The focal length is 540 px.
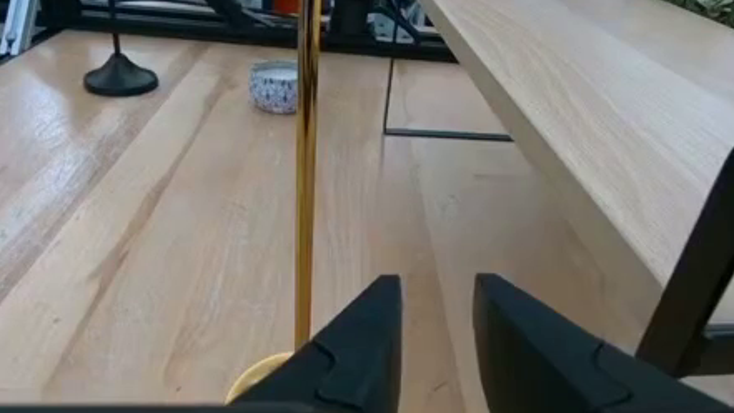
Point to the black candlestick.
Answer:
(117, 34)

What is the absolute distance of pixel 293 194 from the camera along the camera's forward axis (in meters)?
0.400

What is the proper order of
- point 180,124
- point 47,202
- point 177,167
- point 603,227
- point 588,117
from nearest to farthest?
1. point 603,227
2. point 588,117
3. point 47,202
4. point 177,167
5. point 180,124

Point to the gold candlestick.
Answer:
[303, 134]

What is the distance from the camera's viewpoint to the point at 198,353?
0.870 feet

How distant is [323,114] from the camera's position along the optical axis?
0.530 metres

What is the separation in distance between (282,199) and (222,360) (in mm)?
152

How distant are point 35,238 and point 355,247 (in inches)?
7.62

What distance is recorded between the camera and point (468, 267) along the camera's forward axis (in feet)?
1.130

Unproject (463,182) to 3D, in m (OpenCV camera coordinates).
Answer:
(0.079, -0.020, 0.440)

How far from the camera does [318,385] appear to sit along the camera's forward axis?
6.2 centimetres

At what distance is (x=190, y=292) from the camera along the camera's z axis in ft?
0.988

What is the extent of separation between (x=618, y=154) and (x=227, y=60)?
0.558 m

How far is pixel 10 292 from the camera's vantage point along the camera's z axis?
0.947 feet

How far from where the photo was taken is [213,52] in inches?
26.10

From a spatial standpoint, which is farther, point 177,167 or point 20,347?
point 177,167

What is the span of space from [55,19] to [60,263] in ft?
1.628

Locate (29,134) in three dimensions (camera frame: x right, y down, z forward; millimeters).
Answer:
(-273, -59, 439)

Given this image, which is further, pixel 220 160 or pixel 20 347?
pixel 220 160
